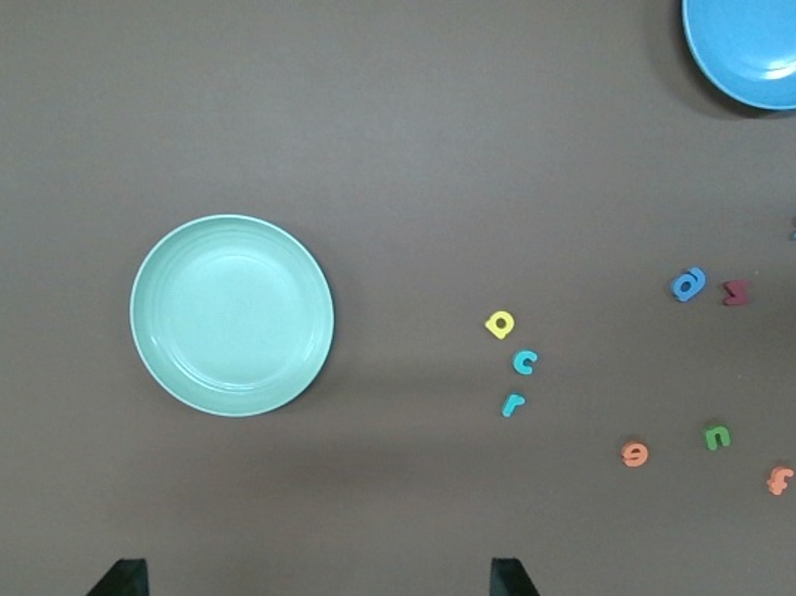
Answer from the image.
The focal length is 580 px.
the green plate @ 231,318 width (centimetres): 20
